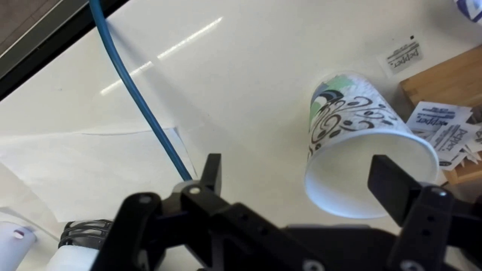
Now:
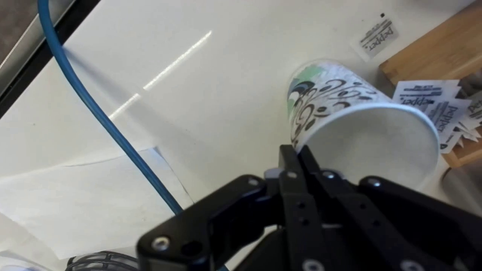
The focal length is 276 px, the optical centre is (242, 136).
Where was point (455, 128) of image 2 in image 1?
[461, 150]
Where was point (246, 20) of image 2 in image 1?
[286, 22]
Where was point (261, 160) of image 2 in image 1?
[272, 154]
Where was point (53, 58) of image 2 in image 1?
[95, 28]
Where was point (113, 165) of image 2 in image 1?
[130, 139]
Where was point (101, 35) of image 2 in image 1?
[147, 14]
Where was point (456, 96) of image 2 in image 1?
[467, 121]
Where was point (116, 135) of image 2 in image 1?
[146, 111]
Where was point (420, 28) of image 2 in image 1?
[443, 54]
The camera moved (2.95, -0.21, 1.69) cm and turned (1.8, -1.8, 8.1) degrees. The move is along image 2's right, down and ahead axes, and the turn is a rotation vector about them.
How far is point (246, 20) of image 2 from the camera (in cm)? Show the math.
Match in image 1: (286, 22)
Lens distortion: small
Corrected for the turn = (286, 22) rotated by (-1.8, 1.8, -8.1) degrees = (278, 26)
Shift in x = 278 - 246 = 32 px
Pixels from centre = 278 - 242 = 36 px
Depth = (focal length * move right - pixels from centre * move ahead) / shift = (276 * 2.95 - 36 * 1.69) / 32 = (814.2 - 60.84) / 32 = 753.36 / 32 = 23.5 cm
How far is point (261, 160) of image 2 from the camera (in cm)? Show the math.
Match in image 1: (272, 154)
Lens distortion: small
Corrected for the turn = (272, 154) rotated by (-1.8, 1.8, -8.1) degrees = (284, 158)
Shift in x = 284 - 261 = 23 px
Pixels from centre = 284 - 242 = 42 px
Depth = (focal length * move right - pixels from centre * move ahead) / shift = (276 * 2.95 - 42 * 1.69) / 23 = (814.2 - 70.98) / 23 = 743.22 / 23 = 32.3 cm
